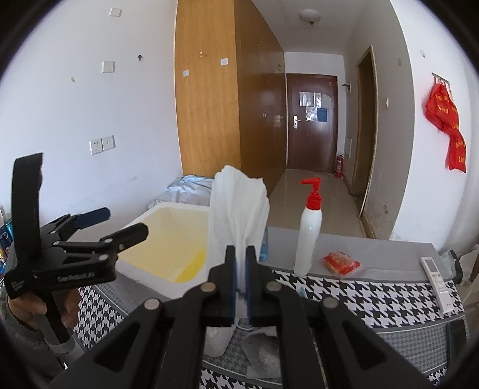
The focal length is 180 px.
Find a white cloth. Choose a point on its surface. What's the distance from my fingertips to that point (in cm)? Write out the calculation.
Where the fingertips would meet: pixel (241, 254), depth ~ 12.9 cm
White cloth: pixel (238, 204), depth ~ 14.4 cm
Ahead = object depth - fingertip depth = 14.4 - 12.9 = 1.5 cm
Right of the fingertips ~ -0.2 cm
Down from the fingertips ~ -3.6 cm
Distance = sqrt(ahead**2 + right**2 + down**2) = sqrt(1.5**2 + (-0.2)**2 + (-3.6)**2) = 3.9 cm
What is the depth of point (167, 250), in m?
0.322
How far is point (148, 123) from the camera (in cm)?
115.3
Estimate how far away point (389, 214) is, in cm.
111.3
